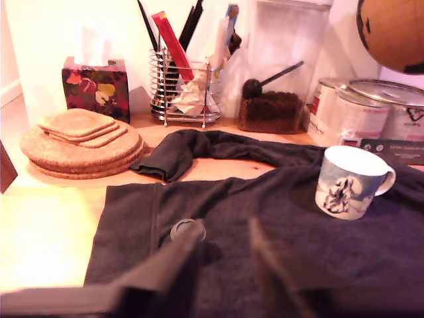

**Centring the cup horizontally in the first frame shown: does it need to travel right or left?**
left

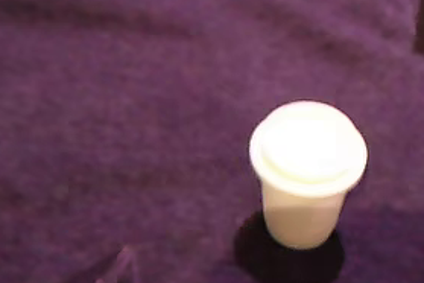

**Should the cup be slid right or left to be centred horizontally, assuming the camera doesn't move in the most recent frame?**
left

